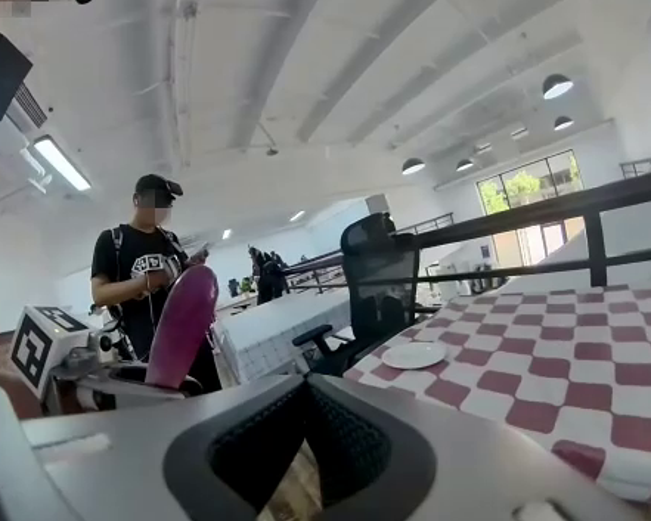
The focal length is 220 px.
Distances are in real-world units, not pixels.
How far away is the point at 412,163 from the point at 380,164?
4.867 ft

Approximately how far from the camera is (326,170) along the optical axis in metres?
5.080

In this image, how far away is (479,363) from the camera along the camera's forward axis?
42.9 cm

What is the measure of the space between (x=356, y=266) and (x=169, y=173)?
421.2 cm

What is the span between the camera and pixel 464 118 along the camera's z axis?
15.144 feet

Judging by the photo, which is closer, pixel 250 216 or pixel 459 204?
pixel 250 216

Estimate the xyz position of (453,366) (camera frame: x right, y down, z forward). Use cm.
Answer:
(30.5, 24.4, 45.7)

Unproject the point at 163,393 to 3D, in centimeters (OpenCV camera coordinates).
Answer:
(-14.0, 11.5, 14.7)

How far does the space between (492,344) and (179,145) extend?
412.6cm

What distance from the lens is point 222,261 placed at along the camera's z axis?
4.913 metres

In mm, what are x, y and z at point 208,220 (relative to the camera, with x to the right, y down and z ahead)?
(-2333, -825, 4119)

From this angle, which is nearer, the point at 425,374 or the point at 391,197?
the point at 425,374

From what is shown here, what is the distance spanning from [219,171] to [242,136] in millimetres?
914

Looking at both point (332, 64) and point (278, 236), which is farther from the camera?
point (278, 236)

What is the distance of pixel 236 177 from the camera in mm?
4289

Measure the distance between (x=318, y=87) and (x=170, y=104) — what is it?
236.7 centimetres

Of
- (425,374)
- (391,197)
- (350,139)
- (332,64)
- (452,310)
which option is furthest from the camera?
(391,197)

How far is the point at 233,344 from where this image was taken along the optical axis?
45.08 inches

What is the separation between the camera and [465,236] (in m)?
0.856

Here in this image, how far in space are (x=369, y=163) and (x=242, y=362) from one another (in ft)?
18.557

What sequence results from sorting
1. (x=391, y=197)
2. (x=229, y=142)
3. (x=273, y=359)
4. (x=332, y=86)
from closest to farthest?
(x=273, y=359) < (x=332, y=86) < (x=229, y=142) < (x=391, y=197)

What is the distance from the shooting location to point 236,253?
5.030m

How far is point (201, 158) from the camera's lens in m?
3.724
